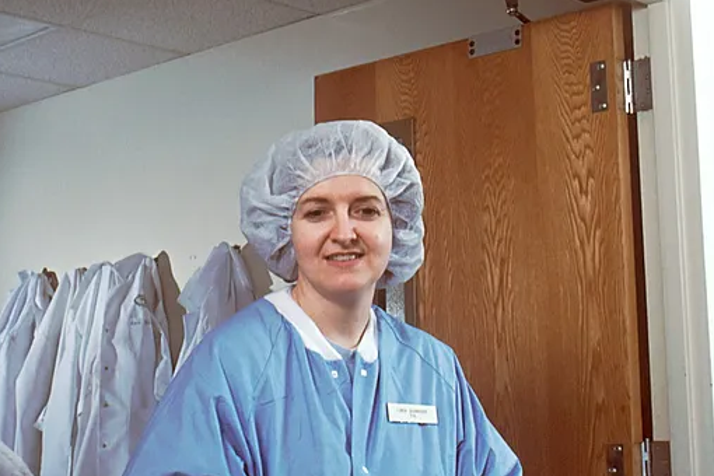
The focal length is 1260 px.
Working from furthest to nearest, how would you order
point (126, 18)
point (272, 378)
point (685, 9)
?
point (126, 18) > point (685, 9) > point (272, 378)

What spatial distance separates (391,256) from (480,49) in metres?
0.60

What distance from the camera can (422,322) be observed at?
298 centimetres

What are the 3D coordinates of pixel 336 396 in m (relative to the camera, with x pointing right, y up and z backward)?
(-0.03, -0.28, -2.22)

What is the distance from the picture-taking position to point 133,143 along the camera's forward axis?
433cm

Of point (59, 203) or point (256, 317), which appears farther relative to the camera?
point (59, 203)

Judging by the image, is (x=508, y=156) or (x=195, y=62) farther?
(x=195, y=62)

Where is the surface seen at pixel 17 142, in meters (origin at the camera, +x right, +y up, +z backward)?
(-1.28, 0.36, -4.79)

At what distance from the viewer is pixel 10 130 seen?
4825mm

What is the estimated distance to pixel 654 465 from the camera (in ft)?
8.34

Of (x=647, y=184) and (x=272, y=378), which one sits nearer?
(x=272, y=378)

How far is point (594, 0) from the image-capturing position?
8.97 feet

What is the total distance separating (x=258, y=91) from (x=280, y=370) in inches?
73.3

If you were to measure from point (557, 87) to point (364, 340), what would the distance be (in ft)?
2.49

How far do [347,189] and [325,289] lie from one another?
0.75 feet

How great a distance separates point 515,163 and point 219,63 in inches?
61.9

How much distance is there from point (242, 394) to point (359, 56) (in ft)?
5.78

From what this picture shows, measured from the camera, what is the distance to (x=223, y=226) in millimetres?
3900

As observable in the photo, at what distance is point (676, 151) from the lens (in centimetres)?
255

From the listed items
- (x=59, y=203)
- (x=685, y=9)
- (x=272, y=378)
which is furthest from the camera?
(x=59, y=203)

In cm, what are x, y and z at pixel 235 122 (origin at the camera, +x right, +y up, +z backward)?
(-38, 37, -396)

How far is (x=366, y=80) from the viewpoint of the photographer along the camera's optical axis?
3195 millimetres

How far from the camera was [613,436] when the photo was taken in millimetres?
2570
